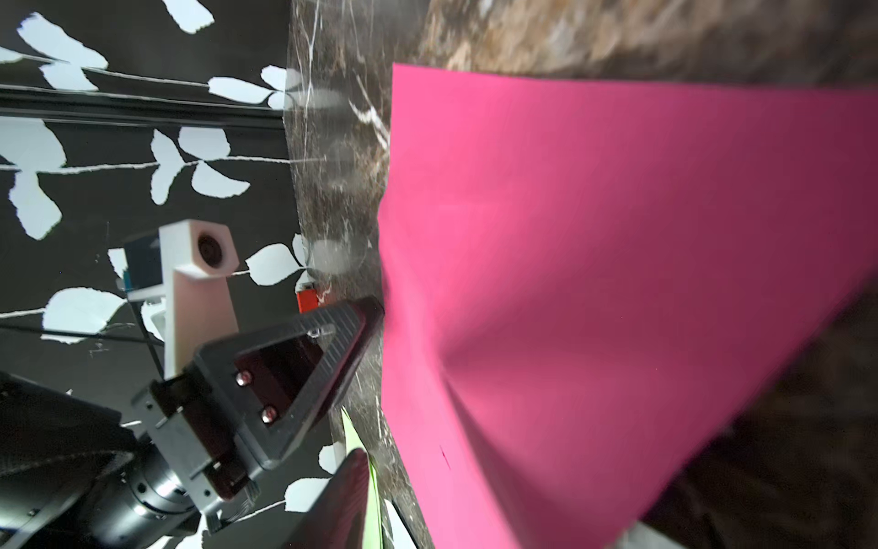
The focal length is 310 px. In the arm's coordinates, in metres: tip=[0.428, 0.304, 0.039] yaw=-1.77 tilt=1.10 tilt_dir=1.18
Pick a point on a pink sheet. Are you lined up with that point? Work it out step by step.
Pink sheet: at (629, 237)
Spot straight below the gripper: (483, 437)
Error right in the picture ≈ 0.034 m
Error up in the picture ≈ 0.067 m
Picture right, in the arm's axes = (cos(yaw), sin(yaw)) = (cos(-1.77), sin(-1.77)) = (-0.198, -0.980)
Picture up, in the arm's axes = (-sin(yaw), cos(yaw)) = (0.980, -0.198)
Move = error right × picture right + error up × picture up = 0.034 × (-0.198, -0.980) + 0.067 × (0.980, -0.198) = (0.059, -0.047) m
Goal = tip + move = (0.428, 0.304) + (0.059, -0.047) = (0.487, 0.257) m
Length of the move = √(0.059² + (-0.047)²) = 0.075 m
Lined up (within 0.02 m)? 0.075 ≥ 0.02, so no
